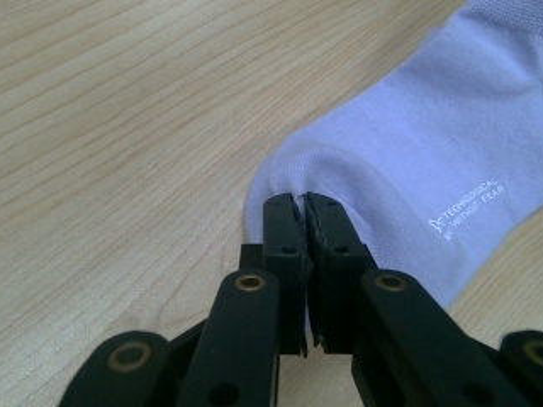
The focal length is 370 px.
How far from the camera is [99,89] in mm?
150

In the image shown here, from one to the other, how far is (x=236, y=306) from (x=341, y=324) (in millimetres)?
27

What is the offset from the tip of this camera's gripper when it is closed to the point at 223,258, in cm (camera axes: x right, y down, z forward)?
(-2.4, 1.2, 2.0)

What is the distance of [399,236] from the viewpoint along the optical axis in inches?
4.58

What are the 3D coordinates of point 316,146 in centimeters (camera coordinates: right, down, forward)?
(1.5, -2.0, 12.7)

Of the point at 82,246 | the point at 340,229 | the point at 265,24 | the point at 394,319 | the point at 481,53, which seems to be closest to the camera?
the point at 394,319

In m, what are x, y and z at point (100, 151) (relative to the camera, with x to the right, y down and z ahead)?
(-0.066, -0.020, 0.140)

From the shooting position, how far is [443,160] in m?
0.15

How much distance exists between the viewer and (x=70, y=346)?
0.381 feet

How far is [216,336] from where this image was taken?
0.190 feet

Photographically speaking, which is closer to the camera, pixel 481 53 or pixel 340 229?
pixel 340 229

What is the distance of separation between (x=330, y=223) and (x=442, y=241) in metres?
0.06

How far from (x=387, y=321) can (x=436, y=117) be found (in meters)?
0.12

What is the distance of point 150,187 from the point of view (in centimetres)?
13.9

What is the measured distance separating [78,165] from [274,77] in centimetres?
9.0

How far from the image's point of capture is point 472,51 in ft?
0.48

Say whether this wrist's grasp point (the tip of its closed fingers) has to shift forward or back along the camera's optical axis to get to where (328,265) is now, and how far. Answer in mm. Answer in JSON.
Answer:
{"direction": "back", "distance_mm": 37}

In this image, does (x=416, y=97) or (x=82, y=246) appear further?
(x=416, y=97)

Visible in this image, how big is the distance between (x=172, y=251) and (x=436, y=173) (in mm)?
105

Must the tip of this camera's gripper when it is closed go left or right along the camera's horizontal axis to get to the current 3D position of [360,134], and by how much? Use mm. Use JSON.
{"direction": "right", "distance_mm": 28}

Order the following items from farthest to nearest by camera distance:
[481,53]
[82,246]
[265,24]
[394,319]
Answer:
[265,24] > [481,53] > [82,246] > [394,319]

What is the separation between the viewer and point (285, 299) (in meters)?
0.08

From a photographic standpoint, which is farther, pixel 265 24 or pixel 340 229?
pixel 265 24

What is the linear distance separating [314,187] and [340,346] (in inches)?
2.12

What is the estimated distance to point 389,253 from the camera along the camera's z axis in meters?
0.12

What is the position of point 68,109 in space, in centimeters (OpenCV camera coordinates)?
(-8.1, -3.8, 14.5)

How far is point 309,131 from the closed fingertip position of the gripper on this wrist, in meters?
0.05
